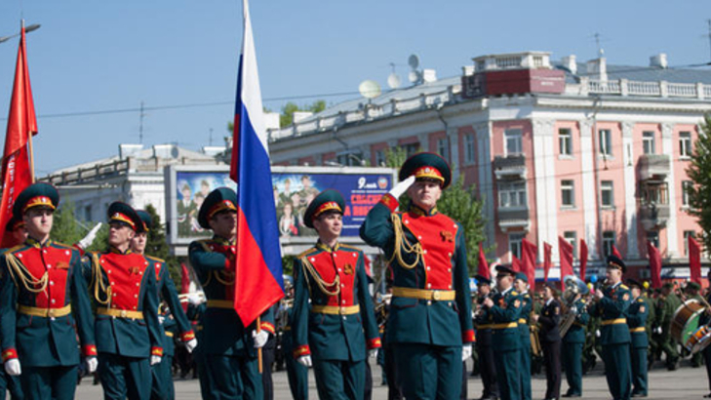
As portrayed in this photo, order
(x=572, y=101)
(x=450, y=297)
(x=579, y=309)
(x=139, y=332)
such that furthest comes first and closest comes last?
1. (x=572, y=101)
2. (x=579, y=309)
3. (x=139, y=332)
4. (x=450, y=297)

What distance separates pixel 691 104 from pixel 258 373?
61.7 metres

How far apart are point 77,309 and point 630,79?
216 ft

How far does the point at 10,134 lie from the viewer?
15.5 metres

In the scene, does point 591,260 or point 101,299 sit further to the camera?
point 591,260

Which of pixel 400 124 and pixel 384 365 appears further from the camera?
pixel 400 124

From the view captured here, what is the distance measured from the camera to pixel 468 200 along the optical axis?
62465mm

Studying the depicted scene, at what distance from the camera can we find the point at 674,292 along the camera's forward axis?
2911 cm

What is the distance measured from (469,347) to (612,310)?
9279mm

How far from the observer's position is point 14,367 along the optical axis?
31.5 feet

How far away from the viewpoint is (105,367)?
35.4 ft

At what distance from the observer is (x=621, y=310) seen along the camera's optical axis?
1767cm

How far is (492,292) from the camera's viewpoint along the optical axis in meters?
19.3

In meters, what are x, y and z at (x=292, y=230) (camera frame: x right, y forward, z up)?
(-2.02, 42.55, -0.98)

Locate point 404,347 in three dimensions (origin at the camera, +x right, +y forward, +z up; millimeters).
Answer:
(313, 8528, -947)

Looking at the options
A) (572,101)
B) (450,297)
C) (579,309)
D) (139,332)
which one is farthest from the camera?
(572,101)

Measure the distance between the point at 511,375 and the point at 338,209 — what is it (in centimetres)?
801

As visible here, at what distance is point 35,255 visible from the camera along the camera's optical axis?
9.99 metres

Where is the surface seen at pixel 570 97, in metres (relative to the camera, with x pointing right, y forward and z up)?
(10.50, 65.12, 5.04)

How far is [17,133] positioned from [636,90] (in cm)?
5593

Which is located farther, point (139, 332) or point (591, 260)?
point (591, 260)

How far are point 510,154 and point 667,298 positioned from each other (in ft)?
125

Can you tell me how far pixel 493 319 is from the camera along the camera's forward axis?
717 inches
